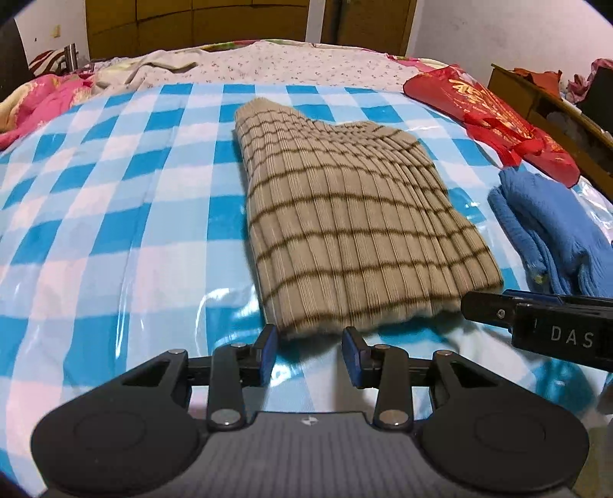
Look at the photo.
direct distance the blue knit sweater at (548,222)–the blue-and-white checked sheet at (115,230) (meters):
0.410
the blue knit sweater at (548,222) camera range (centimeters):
20.9
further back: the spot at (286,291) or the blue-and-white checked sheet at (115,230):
blue-and-white checked sheet at (115,230)
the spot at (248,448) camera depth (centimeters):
5.0
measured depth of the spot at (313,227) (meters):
0.178
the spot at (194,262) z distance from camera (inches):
7.7
